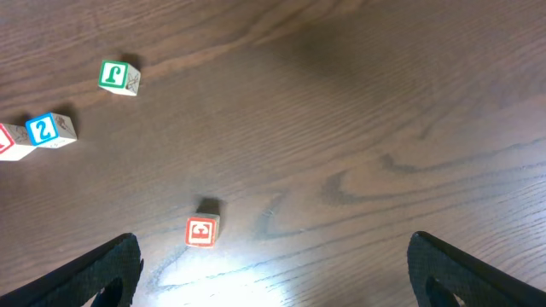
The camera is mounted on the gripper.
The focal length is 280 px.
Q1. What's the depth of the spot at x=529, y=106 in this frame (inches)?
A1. roughly 13.2 in

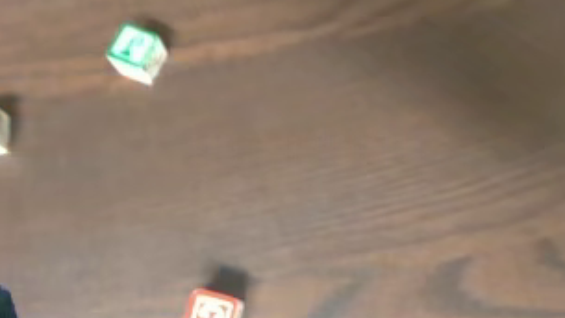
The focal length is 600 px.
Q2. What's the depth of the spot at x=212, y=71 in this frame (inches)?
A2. roughly 18.2 in

